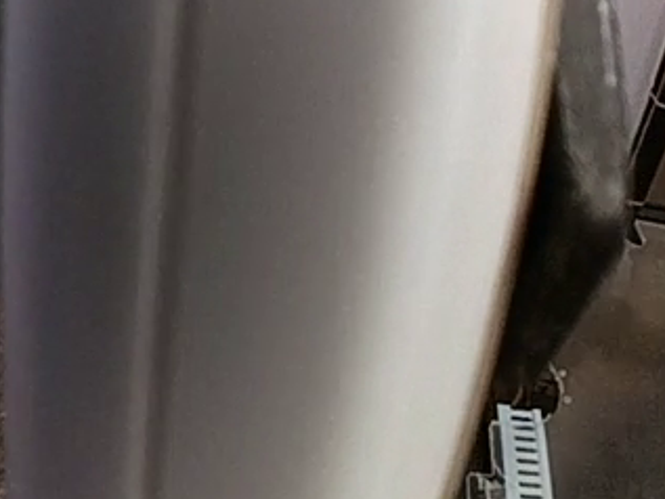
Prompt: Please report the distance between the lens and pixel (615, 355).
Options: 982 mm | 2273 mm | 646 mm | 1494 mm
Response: 646 mm

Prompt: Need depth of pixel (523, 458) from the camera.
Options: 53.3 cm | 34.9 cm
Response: 53.3 cm

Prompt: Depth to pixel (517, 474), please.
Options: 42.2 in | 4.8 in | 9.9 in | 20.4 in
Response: 20.4 in

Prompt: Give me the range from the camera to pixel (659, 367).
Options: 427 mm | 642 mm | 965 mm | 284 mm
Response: 642 mm

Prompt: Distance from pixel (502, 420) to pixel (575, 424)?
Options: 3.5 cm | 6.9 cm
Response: 6.9 cm

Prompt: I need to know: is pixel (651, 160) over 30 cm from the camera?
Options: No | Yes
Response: Yes

